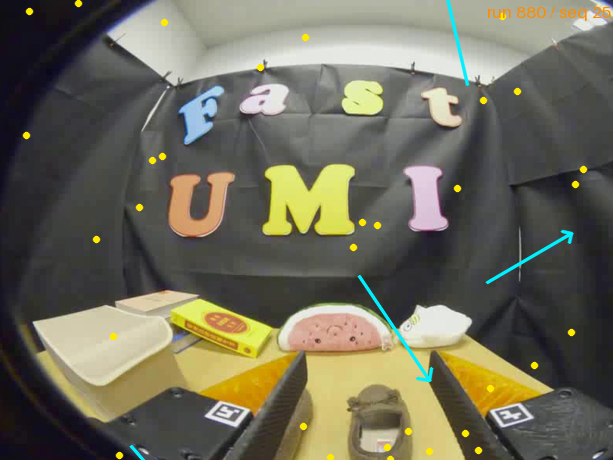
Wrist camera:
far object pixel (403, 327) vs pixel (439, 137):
Pixel (439, 137).
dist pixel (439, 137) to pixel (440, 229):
0.47 metres.
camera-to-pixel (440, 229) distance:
0.87 metres.
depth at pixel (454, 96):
0.91 metres.
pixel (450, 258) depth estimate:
0.86 metres.
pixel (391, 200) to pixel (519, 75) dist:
0.96 metres.
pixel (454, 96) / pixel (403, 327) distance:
1.21 metres.
